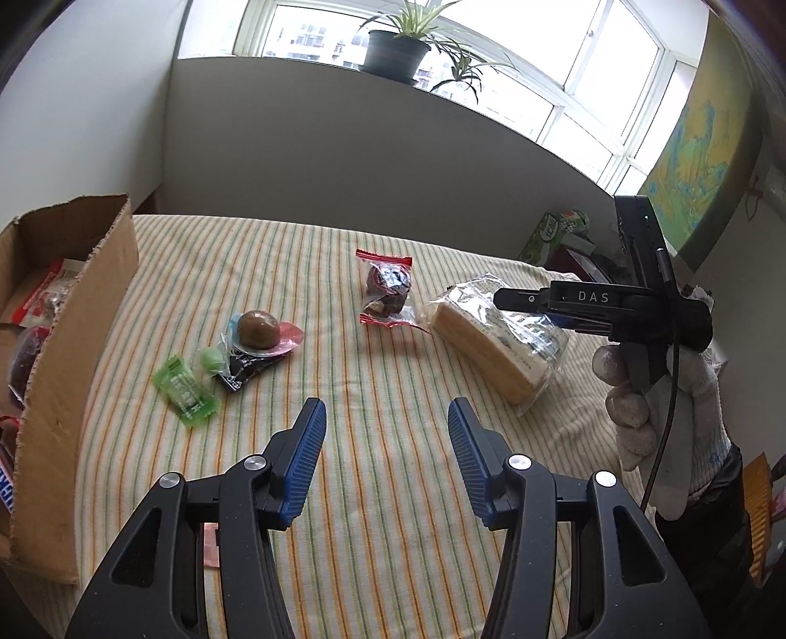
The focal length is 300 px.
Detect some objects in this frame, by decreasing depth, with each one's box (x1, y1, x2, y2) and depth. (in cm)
red snack packet: [356, 249, 425, 330], 22.3 cm
bread in clear plastic: [426, 273, 569, 415], 20.9 cm
brown chocolate ball: [237, 310, 281, 350], 17.1 cm
black candy wrapper: [216, 349, 287, 393], 16.2 cm
light green candy: [199, 347, 225, 375], 14.5 cm
green candy packet: [151, 355, 220, 427], 14.0 cm

